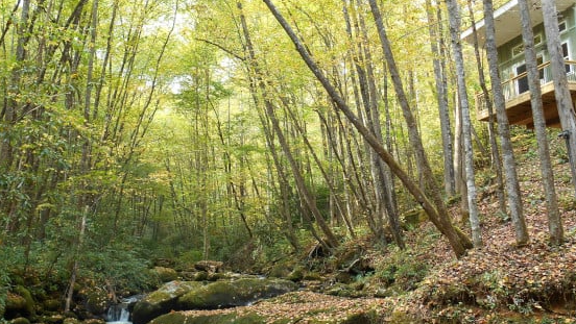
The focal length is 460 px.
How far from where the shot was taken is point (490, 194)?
481 inches

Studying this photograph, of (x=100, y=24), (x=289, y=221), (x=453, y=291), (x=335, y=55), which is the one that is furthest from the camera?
(x=289, y=221)

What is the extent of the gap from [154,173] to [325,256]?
685 centimetres

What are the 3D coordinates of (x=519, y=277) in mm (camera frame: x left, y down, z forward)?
(-2454, 1229, 5105)

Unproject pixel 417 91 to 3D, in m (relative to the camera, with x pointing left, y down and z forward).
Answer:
(-5.50, -3.04, 19.72)

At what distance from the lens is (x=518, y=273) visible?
5.19 meters

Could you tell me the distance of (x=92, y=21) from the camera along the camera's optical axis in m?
10.6

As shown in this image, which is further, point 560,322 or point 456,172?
point 456,172

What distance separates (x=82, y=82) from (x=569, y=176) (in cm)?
1164

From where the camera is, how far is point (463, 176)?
1277cm

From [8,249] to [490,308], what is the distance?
6.78 meters

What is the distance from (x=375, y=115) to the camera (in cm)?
916

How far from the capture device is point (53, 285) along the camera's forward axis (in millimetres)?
10552

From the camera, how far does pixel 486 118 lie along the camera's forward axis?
50.7 ft

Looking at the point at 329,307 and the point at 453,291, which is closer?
the point at 453,291

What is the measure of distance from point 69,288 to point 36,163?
3.47 m

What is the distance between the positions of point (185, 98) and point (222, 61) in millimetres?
2290

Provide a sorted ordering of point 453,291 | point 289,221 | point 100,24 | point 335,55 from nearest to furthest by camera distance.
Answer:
point 453,291
point 335,55
point 100,24
point 289,221

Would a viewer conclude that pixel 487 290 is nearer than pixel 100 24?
Yes

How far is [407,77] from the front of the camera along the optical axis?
1732 centimetres

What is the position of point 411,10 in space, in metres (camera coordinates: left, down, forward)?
(-2.43, -2.99, 9.07)

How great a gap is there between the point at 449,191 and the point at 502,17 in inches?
236

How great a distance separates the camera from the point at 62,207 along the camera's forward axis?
10.2 meters
